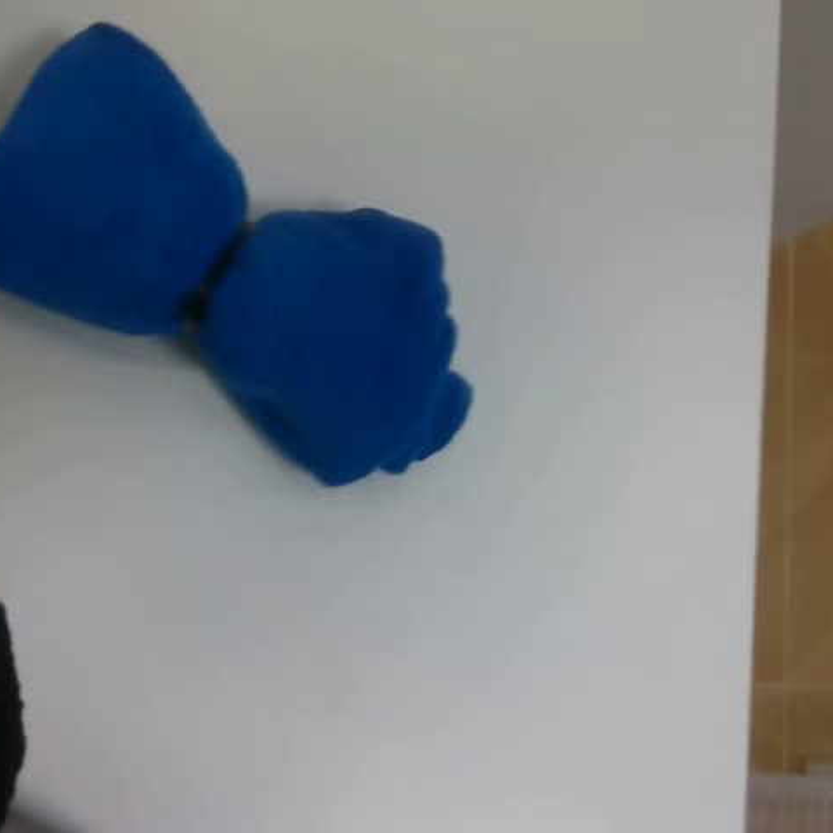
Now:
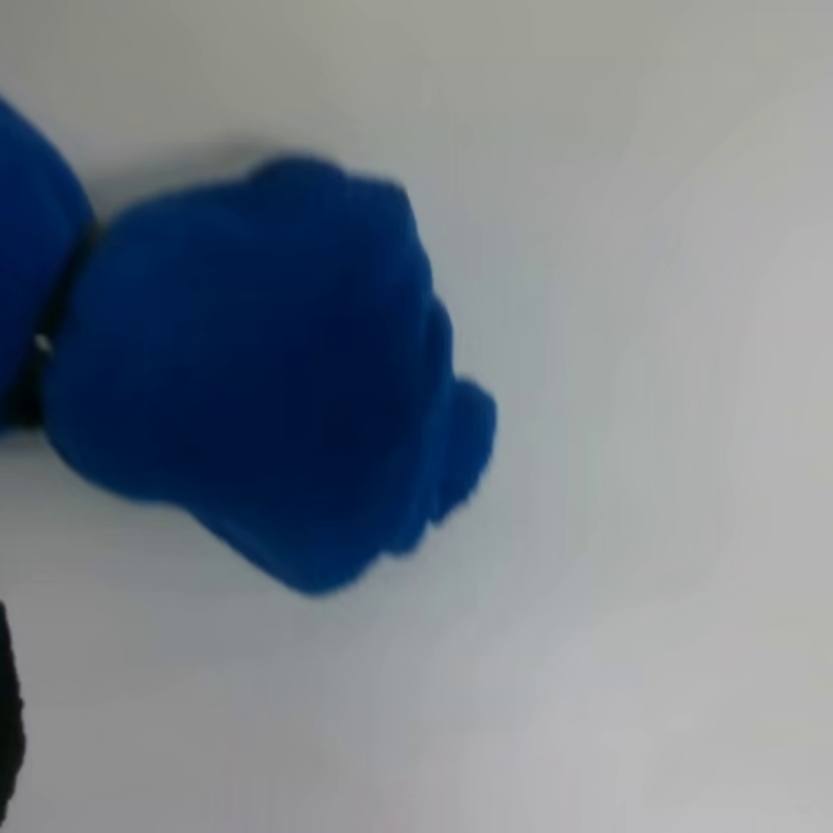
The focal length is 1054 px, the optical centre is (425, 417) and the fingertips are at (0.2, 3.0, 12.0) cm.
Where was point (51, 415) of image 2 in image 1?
[210, 322]
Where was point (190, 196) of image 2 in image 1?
[314, 216]
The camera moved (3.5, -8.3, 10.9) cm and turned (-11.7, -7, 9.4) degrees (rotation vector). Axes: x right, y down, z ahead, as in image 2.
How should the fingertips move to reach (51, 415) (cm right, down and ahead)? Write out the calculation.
Same point in image 1: (210, 322)
Lens distortion: small
With the camera's turn undone = (210, 322) rotated by (11.7, 7, -9.4) degrees = (305, 130)
Parallax in y = 130 - 415 = -285 px
Pixels from centre = 130 - 417 = -287 px
Depth = (focal length * move down - pixels from centre * move ahead) / parallax = (1054 * (-8.3) - (-287) * 10.9) / (-285) = (-8748.2 - (-3128.3)) / (-285) = -5619.9 / (-285) = 19.7 cm
Right of the camera = (x - centre x) * depth / focal length = (51 - 425) * 19.7 / 1054 = -7.0 cm
Down from the camera = (y - centre y) * depth / focal length = (415 - 417) * 19.7 / 1054 = 0.0 cm
From the fingertips = (right, down, depth) - fingertips = (-7.0, 0.0, 19.7) - (0.2, 3.0, 12.0) = (-7.2, -3.0, 7.7) cm
If I closed now, would that point be between the fingertips? no
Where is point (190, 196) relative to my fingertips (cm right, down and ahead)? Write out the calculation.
Same point in image 1: (314, 216)
Lens distortion: small
With the camera's turn undone = (314, 216) rotated by (11.7, 7, -9.4) degrees = (389, -4)
Parallax in y = -4 - 196 = -200 px
Pixels from centre = -4 - 417 = -421 px
Depth = (focal length * move down - pixels from centre * move ahead) / parallax = (1054 * (-8.3) - (-421) * 10.9) / (-200) = (-8748.2 - (-4588.9)) / (-200) = -4159.3 / (-200) = 20.8 cm
Right of the camera = (x - centre x) * depth / focal length = (190 - 425) * 20.8 / 1054 = -4.6 cm
Down from the camera = (y - centre y) * depth / focal length = (196 - 417) * 20.8 / 1054 = -4.4 cm
From the fingertips = (right, down, depth) - fingertips = (-4.6, -4.4, 20.8) - (0.2, 3.0, 12.0) = (-4.8, -7.4, 8.8) cm
If I closed now, would that point be between the fingertips? no
